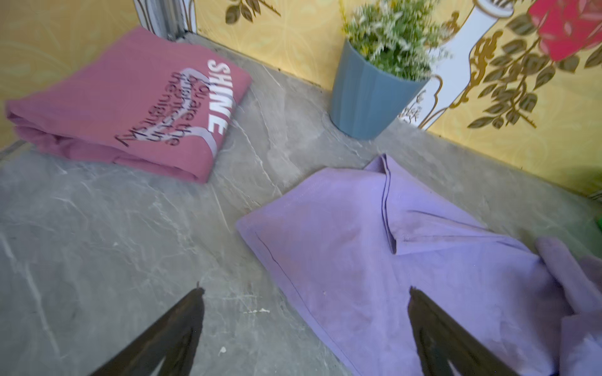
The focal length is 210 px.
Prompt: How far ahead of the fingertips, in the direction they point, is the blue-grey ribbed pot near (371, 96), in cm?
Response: approx. 25.6 centimeters

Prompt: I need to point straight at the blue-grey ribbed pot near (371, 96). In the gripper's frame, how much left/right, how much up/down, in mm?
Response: right 97 millimeters, up 56 millimeters

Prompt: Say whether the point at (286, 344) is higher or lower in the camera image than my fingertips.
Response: lower

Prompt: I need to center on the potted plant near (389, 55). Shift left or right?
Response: right

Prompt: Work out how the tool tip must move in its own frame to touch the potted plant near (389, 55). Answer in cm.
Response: right 12.0 centimeters, up 10.3 centimeters, forward 27.0 centimeters

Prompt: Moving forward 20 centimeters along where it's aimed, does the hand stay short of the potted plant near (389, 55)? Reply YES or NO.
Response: YES

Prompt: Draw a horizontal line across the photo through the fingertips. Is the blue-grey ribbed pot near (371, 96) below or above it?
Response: above

